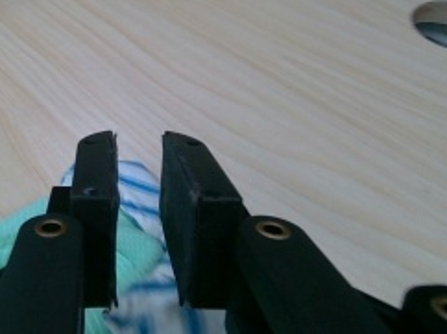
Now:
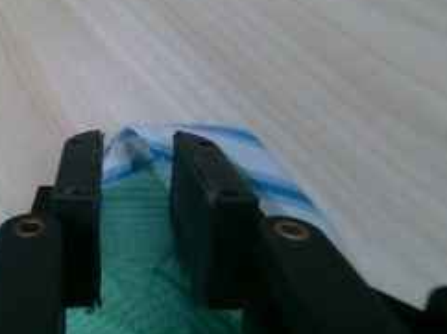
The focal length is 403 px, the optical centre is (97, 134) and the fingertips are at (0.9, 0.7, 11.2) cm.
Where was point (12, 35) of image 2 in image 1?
[7, 122]
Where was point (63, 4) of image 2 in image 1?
[38, 103]
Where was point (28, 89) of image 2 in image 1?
[18, 152]
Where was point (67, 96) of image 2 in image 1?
[41, 155]
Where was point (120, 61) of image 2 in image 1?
[73, 134]
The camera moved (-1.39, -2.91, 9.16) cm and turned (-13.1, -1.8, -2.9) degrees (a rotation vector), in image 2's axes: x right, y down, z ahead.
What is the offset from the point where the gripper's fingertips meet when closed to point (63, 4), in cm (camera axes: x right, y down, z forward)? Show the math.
Same point in image 1: (38, 103)
Lens distortion: small
Without the rotation = (38, 103) rotated by (13.1, 1.8, 2.9) degrees = (53, 4)
Disparity in x = 53 − 63 = -10 px
Pixels from centre = 53 − 97 = -44 px
Depth = (focal length × move right − pixels from centre × move ahead) ÷ disparity = (403 × (-1.39) − (-44) × 9.16) ÷ (-10) = (-560.17 − (-403.04)) ÷ (-10) = -157.13 ÷ (-10) = 15.7 cm
Right of the camera = (x − centre x) × depth ÷ focal length = (63 − 97) × 15.7 ÷ 403 = -1.3 cm
Down from the camera = (y − centre y) × depth ÷ focal length = (4 − 134) × 15.7 ÷ 403 = -5.1 cm
From the fingertips = (right, down, depth) − fingertips = (-1.3, -5.1, 15.7) − (0.9, 0.7, 11.2) = (-2.2, -5.8, 4.5) cm
Between the fingers? no
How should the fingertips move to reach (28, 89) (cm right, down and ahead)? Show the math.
Same point in image 1: (18, 152)
Lens distortion: small
Without the rotation = (18, 152) rotated by (13.1, 1.8, 2.9) degrees = (31, 55)
Disparity in y = 55 − 89 = -34 px
Pixels from centre = 55 − 134 = -79 px
Depth = (focal length × move down − pixels from centre × move ahead) ÷ disparity = (403 × (-2.91) − (-79) × 9.16) ÷ (-34) = (-1172.73 − (-723.64)) ÷ (-34) = -449.09 ÷ (-34) = 13.2 cm
Right of the camera = (x − centre x) × depth ÷ focal length = (28 − 97) × 13.2 ÷ 403 = -2.3 cm
Down from the camera = (y − centre y) × depth ÷ focal length = (89 − 134) × 13.2 ÷ 403 = -1.5 cm
From the fingertips = (right, down, depth) − fingertips = (-2.3, -1.5, 13.2) − (0.9, 0.7, 11.2) = (-3.2, -2.2, 2.0) cm
Between the fingers? no
